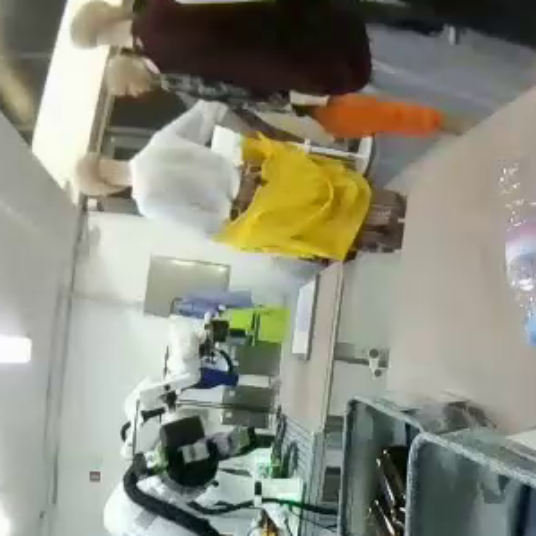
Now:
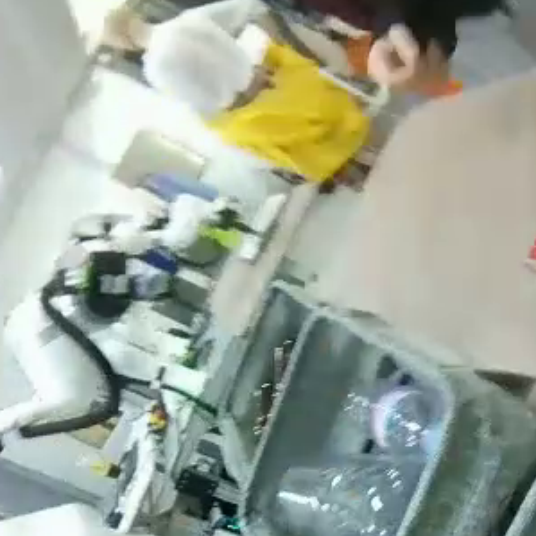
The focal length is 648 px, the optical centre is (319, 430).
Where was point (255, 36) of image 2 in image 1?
[226, 137]
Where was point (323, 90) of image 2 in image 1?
[312, 167]
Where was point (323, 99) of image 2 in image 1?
[316, 177]
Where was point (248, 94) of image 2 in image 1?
[242, 197]
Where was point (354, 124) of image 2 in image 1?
[354, 190]
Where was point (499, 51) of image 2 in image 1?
[466, 69]
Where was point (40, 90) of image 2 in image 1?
[44, 252]
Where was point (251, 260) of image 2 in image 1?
[306, 354]
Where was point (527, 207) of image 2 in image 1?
out of view
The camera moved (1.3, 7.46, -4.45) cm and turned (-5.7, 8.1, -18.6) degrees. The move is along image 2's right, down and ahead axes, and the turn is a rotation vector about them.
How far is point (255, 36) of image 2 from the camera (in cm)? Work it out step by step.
Match in image 1: (226, 137)
Lens distortion: too large to triangulate
Depth ≈ 218.1 cm
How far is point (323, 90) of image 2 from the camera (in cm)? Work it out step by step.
Match in image 1: (312, 167)
Lens distortion: too large to triangulate
Depth ≈ 221.1 cm
